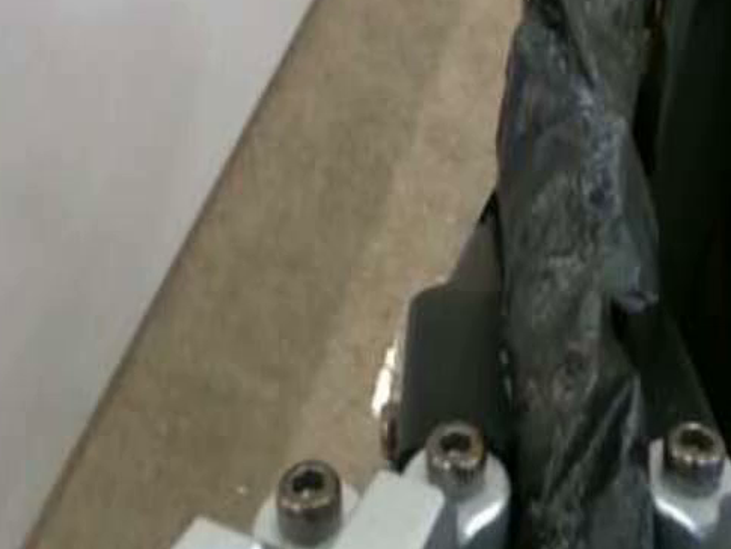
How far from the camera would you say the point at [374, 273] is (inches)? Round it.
25 in
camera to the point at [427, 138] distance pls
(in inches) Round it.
27 in
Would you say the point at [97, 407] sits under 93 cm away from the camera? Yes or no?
Yes
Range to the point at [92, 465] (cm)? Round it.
55 cm
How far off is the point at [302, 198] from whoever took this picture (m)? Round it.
0.66 m
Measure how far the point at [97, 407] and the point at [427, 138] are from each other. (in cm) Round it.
33 cm
